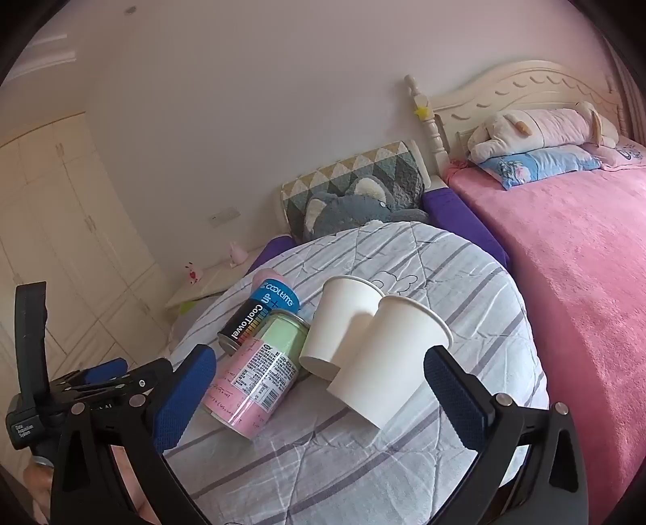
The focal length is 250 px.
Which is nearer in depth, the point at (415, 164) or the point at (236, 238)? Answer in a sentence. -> The point at (415, 164) is closer to the camera.
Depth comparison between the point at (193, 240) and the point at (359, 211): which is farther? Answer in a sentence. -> That would be the point at (193, 240).
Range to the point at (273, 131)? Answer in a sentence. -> The point at (273, 131) sits about 1167 mm away.
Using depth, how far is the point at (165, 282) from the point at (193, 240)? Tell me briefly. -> roughly 618 mm
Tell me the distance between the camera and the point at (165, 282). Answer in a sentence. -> The depth is 1969 mm.
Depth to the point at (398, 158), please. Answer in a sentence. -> The depth is 981 mm.
